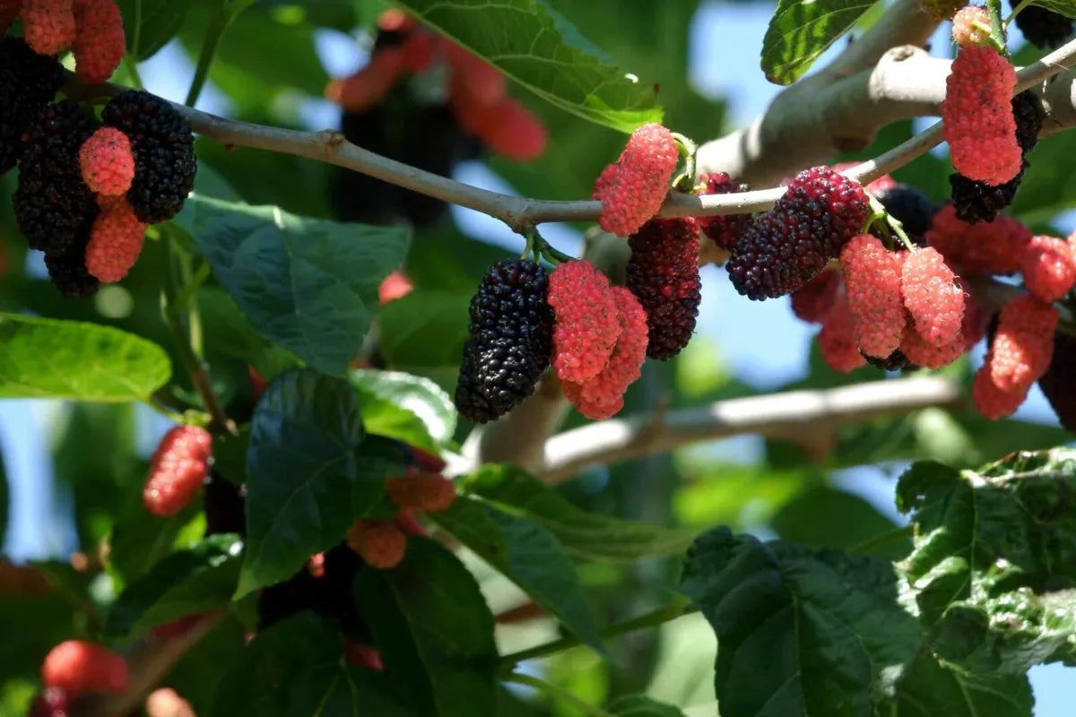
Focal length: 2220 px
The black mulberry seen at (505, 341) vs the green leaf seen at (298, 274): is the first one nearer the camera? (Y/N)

Y

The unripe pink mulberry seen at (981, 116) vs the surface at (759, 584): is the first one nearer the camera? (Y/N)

Y

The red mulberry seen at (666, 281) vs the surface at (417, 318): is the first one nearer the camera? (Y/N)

Y

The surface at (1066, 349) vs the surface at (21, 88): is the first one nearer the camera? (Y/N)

N

